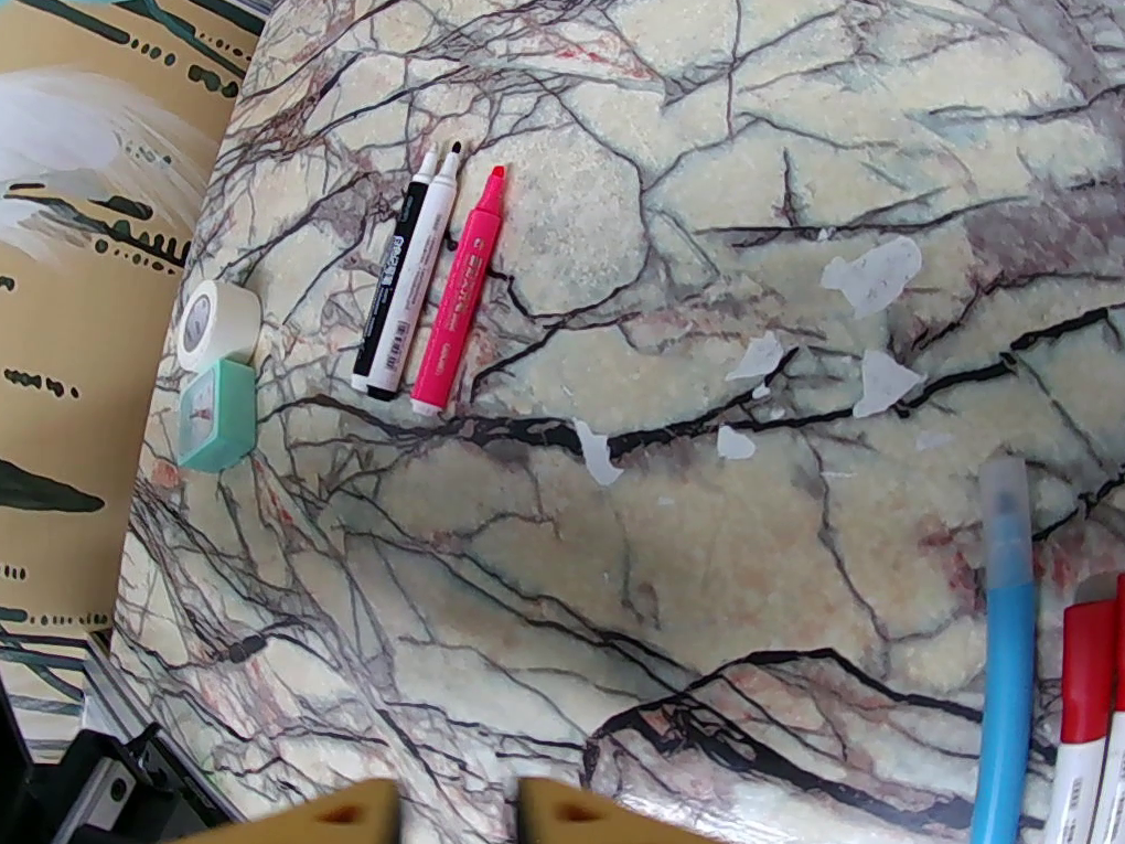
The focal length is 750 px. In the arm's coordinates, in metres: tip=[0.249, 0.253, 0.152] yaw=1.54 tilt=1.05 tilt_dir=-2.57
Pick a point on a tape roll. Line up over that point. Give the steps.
Tape roll: pixel (222, 311)
Where the gripper would land: (826, 655)
Error right in the image ≈ -0.359 m
Error up in the image ≈ 0.218 m
Image right, in the arm's axes = (cos(yaw), sin(yaw)) = (cos(1.54), sin(1.54)) = (0.031, 1.000)
Image up, in the arm's axes = (-sin(yaw), cos(yaw)) = (-1.000, 0.031)
Move = error right * image right + error up * image up = -0.359 * (0.031, 1.000) + 0.218 * (-1.000, 0.031) = (-0.229, -0.352) m
Goal = tip + move = (0.249, 0.253) + (-0.229, -0.352) = (0.020, -0.099) m
Length of the move = sqrt((-0.229)^2 + (-0.352)^2) = 0.420 m
Already lined up (within 0.02 m)? 0.420 >= 0.02, so no
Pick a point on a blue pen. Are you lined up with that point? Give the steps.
Blue pen: pixel (1006, 727)
Where the gripper would land: (826, 655)
Error right in the image ≈ 0.061 m
Error up in the image ≈ -0.026 m
Image right, in the arm's axes = (cos(yaw), sin(yaw)) = (cos(1.54), sin(1.54)) = (0.031, 1.000)
Image up, in the arm's axes = (-sin(yaw), cos(yaw)) = (-1.000, 0.031)
Move = error right * image right + error up * image up = 0.061 * (0.031, 1.000) + (-0.026) * (-1.000, 0.031) = (0.028, 0.060) m
Goal = tip + move = (0.249, 0.253) + (0.028, 0.060) = (0.277, 0.313) m
Length of the move = sqrt(0.028^2 + 0.060^2) = 0.066 m
Lined up (within 0.02 m)? 0.066 >= 0.02, so no
